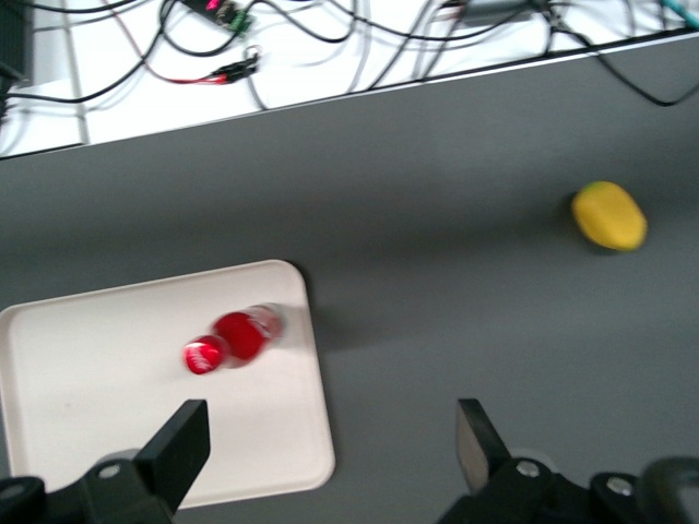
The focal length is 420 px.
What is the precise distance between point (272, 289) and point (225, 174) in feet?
0.488

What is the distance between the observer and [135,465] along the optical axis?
10.5cm

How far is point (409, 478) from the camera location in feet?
1.584

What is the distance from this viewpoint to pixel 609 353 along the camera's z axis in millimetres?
479

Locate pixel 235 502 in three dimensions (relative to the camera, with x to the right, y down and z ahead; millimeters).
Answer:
(-140, 282, 489)

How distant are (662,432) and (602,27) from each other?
0.477m

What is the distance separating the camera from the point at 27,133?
0.520 metres

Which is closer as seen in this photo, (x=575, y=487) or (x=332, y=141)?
(x=575, y=487)

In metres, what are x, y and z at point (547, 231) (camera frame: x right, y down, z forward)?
(0.223, -0.035, 0.485)

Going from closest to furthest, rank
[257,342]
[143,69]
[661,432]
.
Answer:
[257,342], [661,432], [143,69]

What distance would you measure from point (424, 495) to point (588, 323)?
27.3 centimetres

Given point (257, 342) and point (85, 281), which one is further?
point (85, 281)

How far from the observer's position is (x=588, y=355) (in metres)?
0.480

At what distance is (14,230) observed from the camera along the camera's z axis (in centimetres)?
50.6

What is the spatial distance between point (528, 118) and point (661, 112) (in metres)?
0.154

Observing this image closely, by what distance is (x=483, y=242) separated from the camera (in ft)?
1.598

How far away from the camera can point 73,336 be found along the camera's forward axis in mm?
501

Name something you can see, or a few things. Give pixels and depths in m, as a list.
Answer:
- tray (87, 371): 0.499 m
